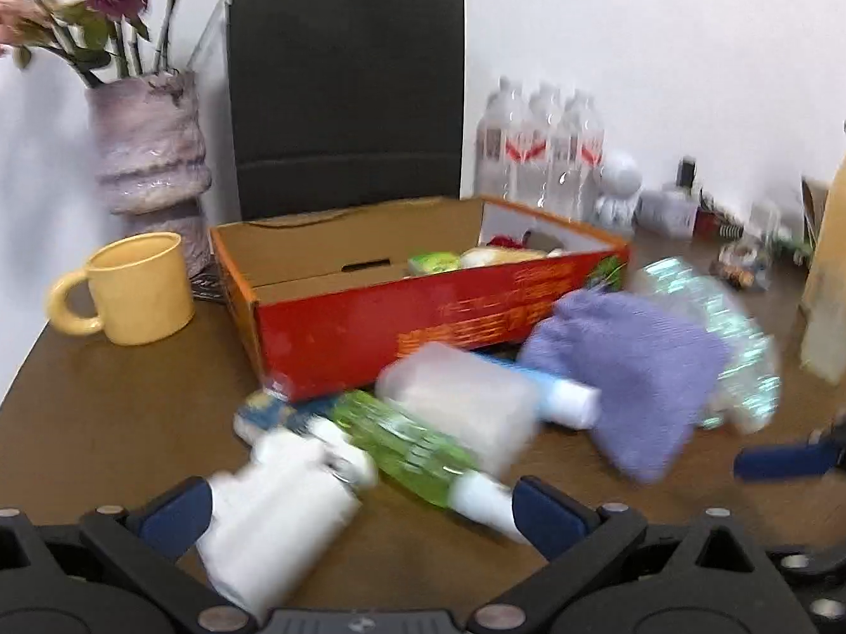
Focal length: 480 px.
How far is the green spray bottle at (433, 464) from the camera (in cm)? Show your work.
True size ~ 3.5 cm
Endpoints: (417, 494), (450, 437)
Size in the image = sqrt((450 - 417)**2 + (494 - 437)**2) = 66 px
Distance = focal length * true size / size in the image = 480 * 3.5 / 66 = 25.5 cm
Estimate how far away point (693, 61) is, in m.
0.58
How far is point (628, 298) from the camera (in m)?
0.27
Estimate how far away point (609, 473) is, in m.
0.25
